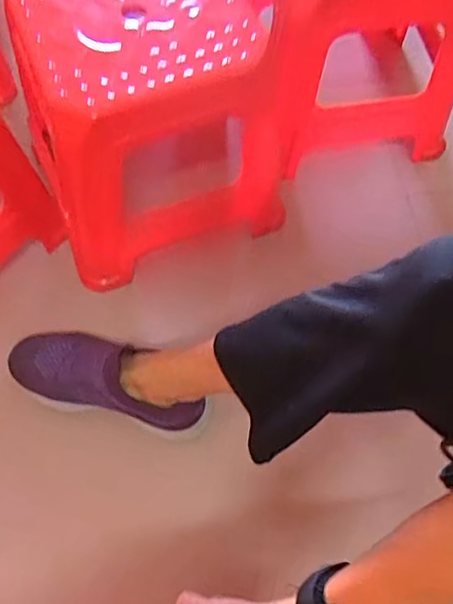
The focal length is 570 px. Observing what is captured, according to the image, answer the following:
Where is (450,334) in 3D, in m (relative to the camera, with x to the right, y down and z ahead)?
(0.131, 0.019, 0.337)

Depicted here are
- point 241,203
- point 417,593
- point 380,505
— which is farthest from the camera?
point 241,203

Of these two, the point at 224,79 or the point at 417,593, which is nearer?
the point at 417,593

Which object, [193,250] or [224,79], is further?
[193,250]

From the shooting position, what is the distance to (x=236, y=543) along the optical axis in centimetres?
63.4

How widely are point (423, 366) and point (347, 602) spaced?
158 mm

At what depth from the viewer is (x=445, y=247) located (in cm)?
33.2

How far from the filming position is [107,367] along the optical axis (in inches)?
23.92

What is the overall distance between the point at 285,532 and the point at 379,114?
0.563 metres

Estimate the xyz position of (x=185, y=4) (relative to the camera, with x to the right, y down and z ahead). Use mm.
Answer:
(-45, -320, 632)

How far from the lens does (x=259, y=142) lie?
0.684m

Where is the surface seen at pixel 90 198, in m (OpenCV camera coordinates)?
(-0.160, -0.121, 0.673)

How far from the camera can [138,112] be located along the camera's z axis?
23.16 inches

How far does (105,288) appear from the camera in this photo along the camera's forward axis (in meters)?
0.777

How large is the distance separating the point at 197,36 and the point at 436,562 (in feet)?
1.768

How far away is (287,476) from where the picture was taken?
66.0 cm

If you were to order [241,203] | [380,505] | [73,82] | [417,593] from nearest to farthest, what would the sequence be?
[417,593] < [73,82] < [380,505] < [241,203]

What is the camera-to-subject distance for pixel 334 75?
95.1 centimetres

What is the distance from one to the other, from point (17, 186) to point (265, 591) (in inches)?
21.75

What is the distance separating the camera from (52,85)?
1.880 ft

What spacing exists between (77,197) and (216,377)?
0.288m

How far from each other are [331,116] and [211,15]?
0.236 metres

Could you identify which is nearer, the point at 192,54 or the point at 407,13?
the point at 192,54
